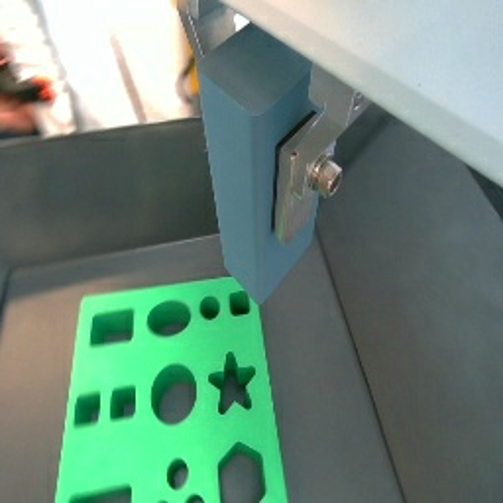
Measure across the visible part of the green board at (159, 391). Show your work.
True size ≈ 23.0 cm
Opposite edges: (69, 391), (270, 391)
Size in pixels = 270 - 69 = 201 px
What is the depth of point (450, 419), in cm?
33.6
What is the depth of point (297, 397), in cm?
40.4
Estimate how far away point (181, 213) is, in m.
0.484
